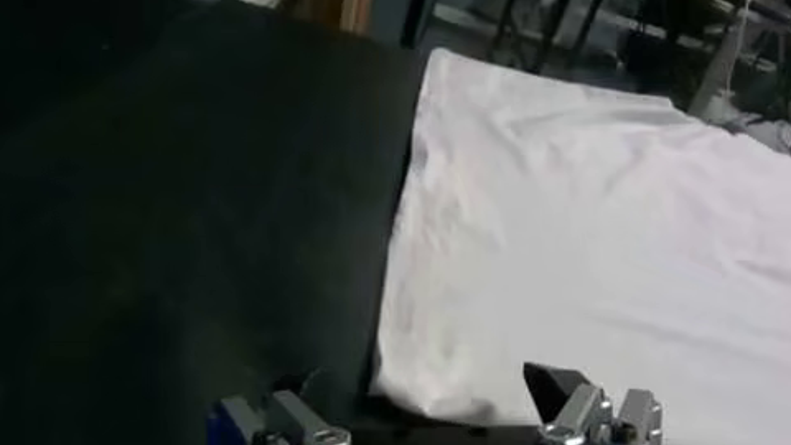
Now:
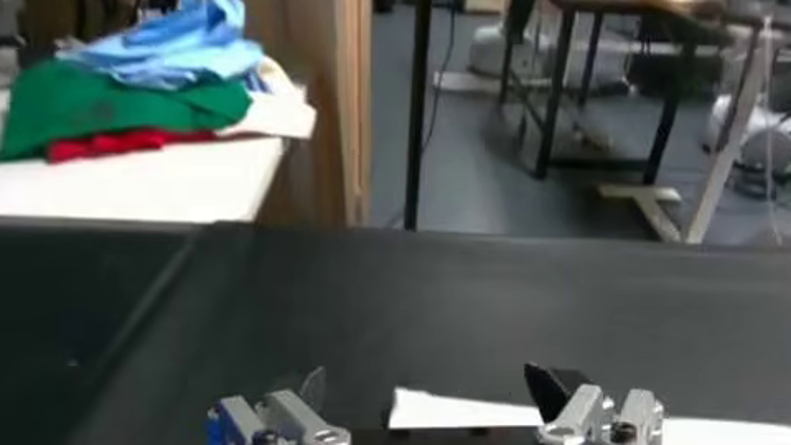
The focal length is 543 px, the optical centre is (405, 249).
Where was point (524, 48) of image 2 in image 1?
[527, 0]
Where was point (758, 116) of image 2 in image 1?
[723, 108]
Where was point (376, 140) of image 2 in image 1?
hidden
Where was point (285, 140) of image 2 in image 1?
out of view
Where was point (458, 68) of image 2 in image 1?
[459, 5]
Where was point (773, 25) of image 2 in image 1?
[752, 6]
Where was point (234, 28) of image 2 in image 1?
out of view
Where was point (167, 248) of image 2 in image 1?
[183, 2]
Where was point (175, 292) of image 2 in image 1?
[190, 29]
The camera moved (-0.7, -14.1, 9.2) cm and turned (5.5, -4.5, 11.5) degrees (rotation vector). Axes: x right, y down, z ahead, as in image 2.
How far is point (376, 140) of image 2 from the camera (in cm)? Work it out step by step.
Match in image 1: hidden, so can't triangulate
Depth: about 266.1 cm
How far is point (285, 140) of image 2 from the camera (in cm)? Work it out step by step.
Match in image 1: out of view, so can't triangulate
Depth: about 69.1 cm
